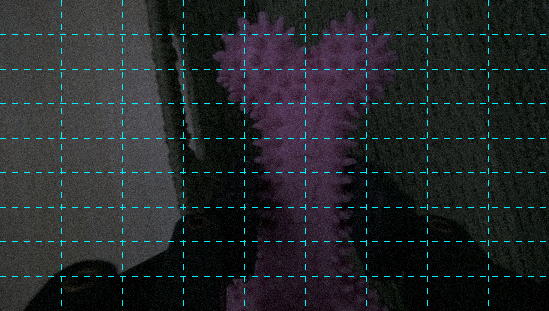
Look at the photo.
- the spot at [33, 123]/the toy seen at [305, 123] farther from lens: spot at [33, 123]
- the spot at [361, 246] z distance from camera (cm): 8
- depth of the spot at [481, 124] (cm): 24
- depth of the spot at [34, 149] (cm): 26
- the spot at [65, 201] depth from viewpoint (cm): 25
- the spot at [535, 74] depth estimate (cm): 23
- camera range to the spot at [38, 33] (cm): 27
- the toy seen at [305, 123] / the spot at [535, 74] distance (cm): 27
